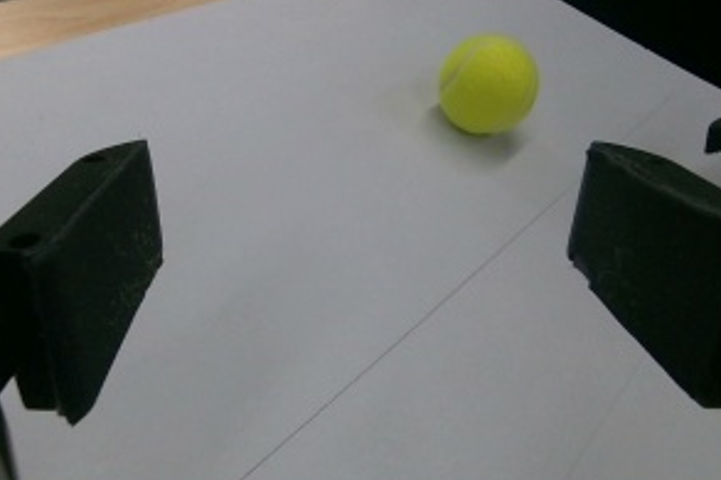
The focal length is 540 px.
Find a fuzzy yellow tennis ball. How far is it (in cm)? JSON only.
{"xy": [490, 72], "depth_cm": 33.7}
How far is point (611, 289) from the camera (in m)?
0.093
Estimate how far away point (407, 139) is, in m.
0.363
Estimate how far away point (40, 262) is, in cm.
6.8
